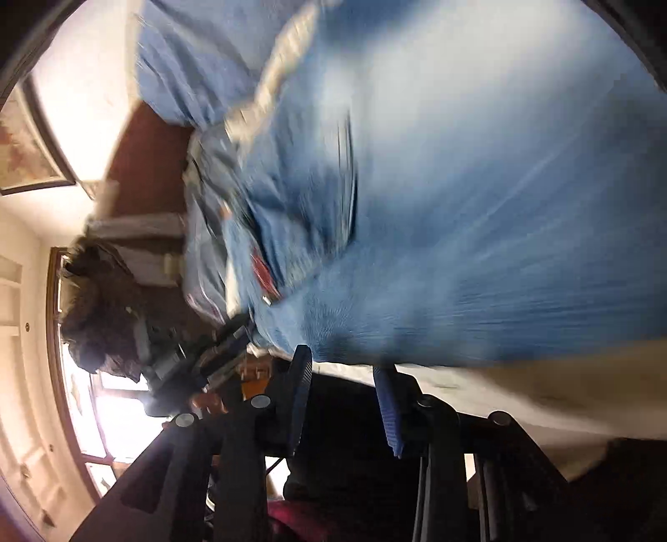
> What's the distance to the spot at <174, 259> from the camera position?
631 millimeters
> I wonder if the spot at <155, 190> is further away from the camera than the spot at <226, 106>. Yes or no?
Yes
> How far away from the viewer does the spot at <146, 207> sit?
586 millimeters
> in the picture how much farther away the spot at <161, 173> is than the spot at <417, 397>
510 millimeters
